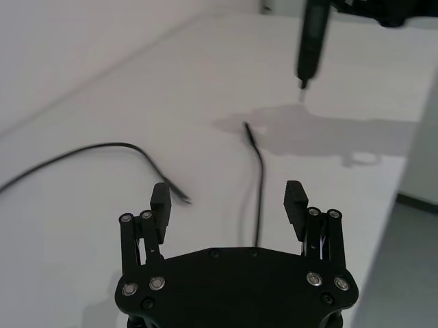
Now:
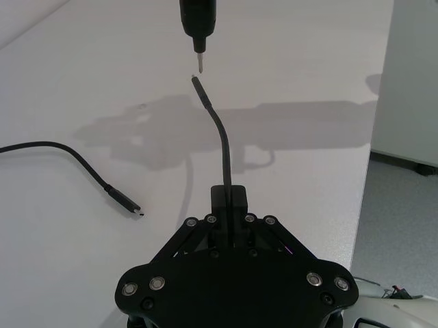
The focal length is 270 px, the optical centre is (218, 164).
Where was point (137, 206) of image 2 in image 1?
[185, 196]
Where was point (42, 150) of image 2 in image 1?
[118, 149]
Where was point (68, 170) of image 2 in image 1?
[136, 165]
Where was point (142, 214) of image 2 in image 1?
[190, 202]
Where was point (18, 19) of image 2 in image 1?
[112, 54]
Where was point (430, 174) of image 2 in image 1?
out of view
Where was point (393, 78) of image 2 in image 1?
out of view
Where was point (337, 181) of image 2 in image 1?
[367, 195]
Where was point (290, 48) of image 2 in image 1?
[335, 81]
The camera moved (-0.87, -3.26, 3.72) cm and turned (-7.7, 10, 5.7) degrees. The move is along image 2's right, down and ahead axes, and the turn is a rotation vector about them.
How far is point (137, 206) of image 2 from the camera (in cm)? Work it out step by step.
Same point in image 1: (185, 196)
Lens distortion: small
With the camera's turn undone = (185, 196) rotated by (7.7, -10, -5.7) degrees = (138, 166)
Parallax in y = 166 - 206 = -40 px
Pixels from centre = 166 - 164 = 2 px
Depth = (focal length * move down - pixels from centre * move ahead) / parallax = (270 * (-3.26) - 2 * 3.72) / (-40) = (-880.2 - 7.44) / (-40) = -887.64 / (-40) = 22.2 cm
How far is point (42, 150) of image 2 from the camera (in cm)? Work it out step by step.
Same point in image 1: (118, 149)
Lens distortion: small
With the camera's turn undone = (118, 149) rotated by (7.7, -10, -5.7) degrees = (55, 123)
Parallax in y = 123 - 150 = -27 px
Pixels from centre = 123 - 164 = -41 px
Depth = (focal length * move down - pixels from centre * move ahead) / parallax = (270 * (-3.26) - (-41) * 3.72) / (-27) = (-880.2 - (-152.52)) / (-27) = -727.68 / (-27) = 27.0 cm
